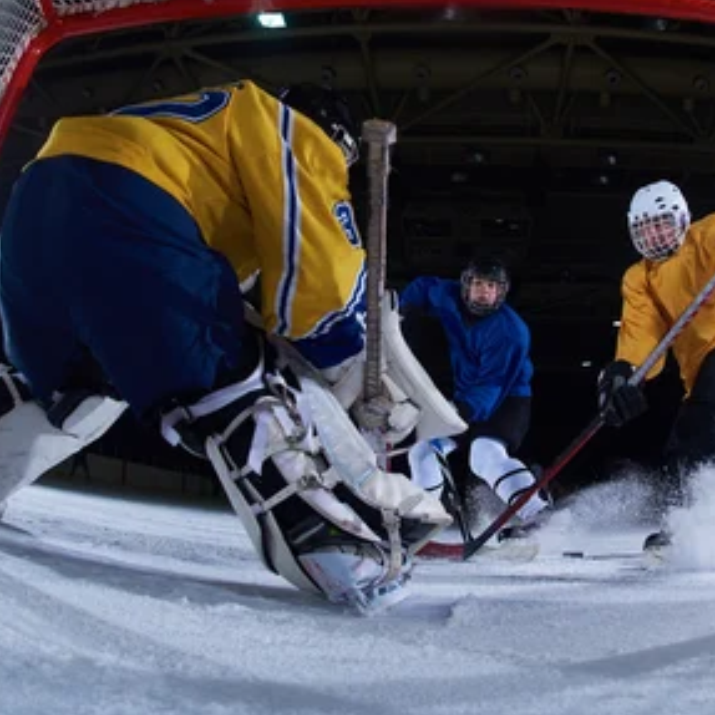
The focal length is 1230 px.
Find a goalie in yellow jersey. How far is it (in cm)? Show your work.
Position in the image: (183, 322)
Endpoints: (93, 118), (357, 606)
Apparent span = √((357 − 93)² + (606 − 118)²) = 555 px
True span ≈ 115.0 cm
Distance = focal length × true span ÷ apparent span = 1230 × 115.0 ÷ 555 = 254.9 cm
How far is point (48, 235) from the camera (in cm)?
249.9
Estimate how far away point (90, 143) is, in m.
2.53
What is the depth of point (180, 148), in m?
2.57
